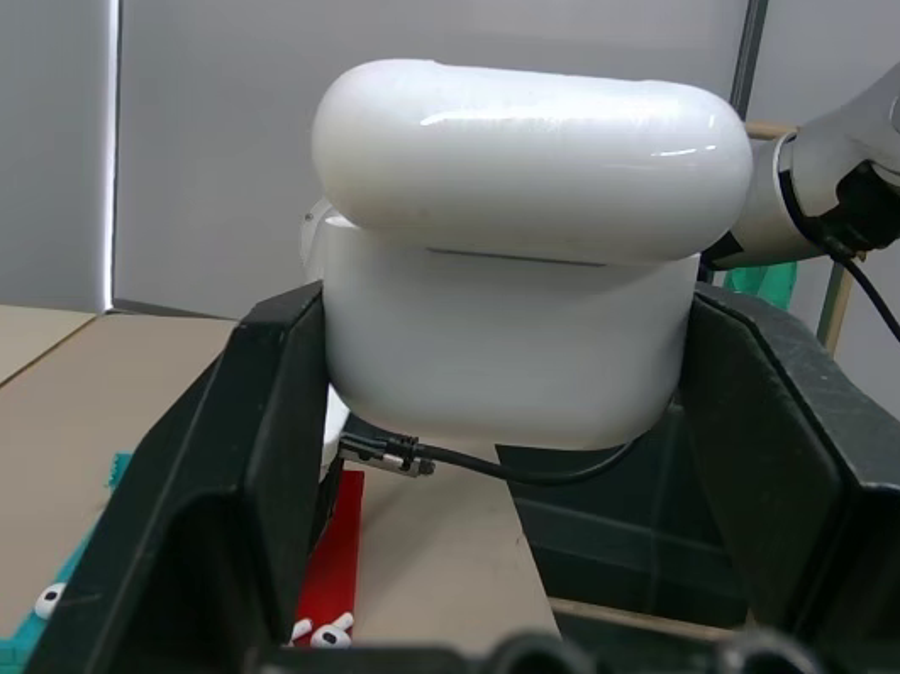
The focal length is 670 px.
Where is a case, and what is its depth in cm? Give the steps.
Position in the image: (519, 270)
Edges: (505, 444), (538, 73)
Size in pixels = sqrt((538 - 505)^2 + (444 - 73)^2) = 372 px
Physical size ≈ 4.9 cm
Depth = focal length * physical size / size in pixels = 670 * 4.9 / 372 = 8.8 cm
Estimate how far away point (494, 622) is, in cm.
30.7
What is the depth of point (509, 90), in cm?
7.5
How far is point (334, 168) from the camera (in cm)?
7.7
